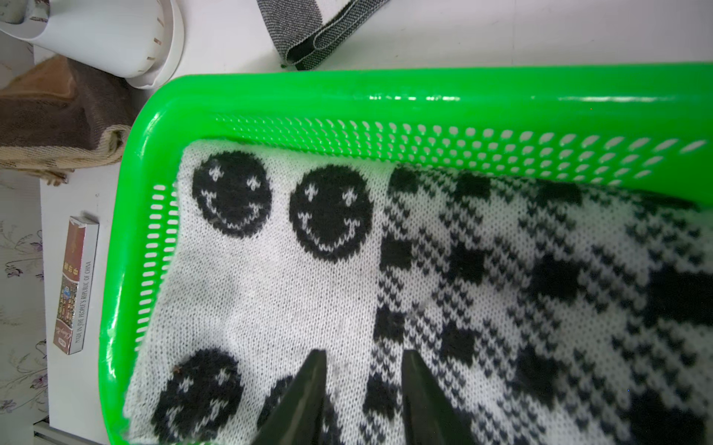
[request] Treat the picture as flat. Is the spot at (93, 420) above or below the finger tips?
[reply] below
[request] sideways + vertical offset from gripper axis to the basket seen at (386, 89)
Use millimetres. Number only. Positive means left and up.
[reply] (-13, 87)
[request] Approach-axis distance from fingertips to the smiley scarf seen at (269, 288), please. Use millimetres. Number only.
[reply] 76
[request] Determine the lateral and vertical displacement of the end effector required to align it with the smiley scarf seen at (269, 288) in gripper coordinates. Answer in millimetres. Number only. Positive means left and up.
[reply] (63, -31)
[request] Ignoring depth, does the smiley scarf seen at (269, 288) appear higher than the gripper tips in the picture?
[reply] yes
